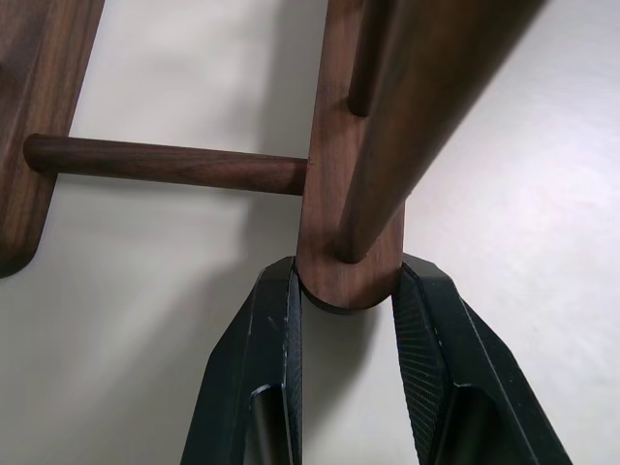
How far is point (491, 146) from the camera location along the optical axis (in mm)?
125

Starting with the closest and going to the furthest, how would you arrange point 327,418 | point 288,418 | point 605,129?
point 288,418
point 327,418
point 605,129

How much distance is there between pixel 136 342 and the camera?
0.342 feet

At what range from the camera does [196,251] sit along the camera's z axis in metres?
0.113

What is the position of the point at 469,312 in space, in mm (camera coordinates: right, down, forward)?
(30, 14, 70)

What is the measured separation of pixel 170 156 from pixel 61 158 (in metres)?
0.032

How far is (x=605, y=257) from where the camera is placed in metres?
0.115

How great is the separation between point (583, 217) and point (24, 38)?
0.181 metres

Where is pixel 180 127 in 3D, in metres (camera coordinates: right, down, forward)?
(-0.042, -0.035, 0.125)

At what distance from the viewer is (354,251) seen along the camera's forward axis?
80 millimetres

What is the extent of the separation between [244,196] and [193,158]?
21 mm

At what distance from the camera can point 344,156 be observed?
9.8cm

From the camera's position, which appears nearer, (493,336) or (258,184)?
(493,336)

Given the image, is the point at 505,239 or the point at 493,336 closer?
the point at 493,336

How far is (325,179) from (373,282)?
0.093 feet

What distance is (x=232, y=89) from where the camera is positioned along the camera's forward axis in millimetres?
130

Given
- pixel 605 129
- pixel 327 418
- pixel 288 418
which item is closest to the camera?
pixel 288 418

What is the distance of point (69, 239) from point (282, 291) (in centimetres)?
7.8

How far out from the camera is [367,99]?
0.313 ft

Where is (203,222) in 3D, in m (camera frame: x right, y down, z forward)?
(-0.032, -0.004, 0.116)

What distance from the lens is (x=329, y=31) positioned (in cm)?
11.2

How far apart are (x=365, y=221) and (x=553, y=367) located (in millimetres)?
81
